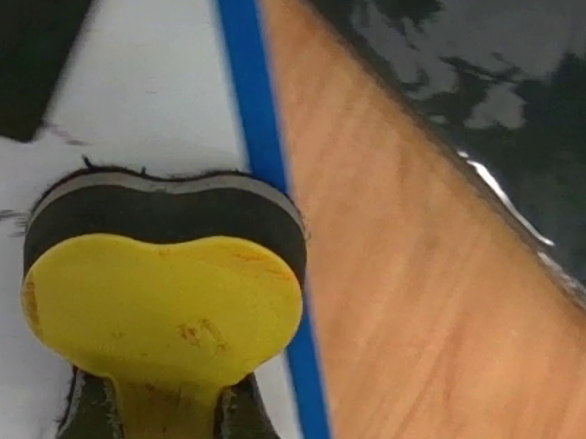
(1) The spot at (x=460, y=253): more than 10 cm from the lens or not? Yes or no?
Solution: yes
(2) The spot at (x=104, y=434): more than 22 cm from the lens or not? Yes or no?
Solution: no
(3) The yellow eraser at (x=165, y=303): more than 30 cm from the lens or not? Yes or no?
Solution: no
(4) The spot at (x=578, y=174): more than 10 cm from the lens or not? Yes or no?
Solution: yes
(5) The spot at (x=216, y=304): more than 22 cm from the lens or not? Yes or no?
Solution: no
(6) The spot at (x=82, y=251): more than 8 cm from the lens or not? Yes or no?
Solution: yes
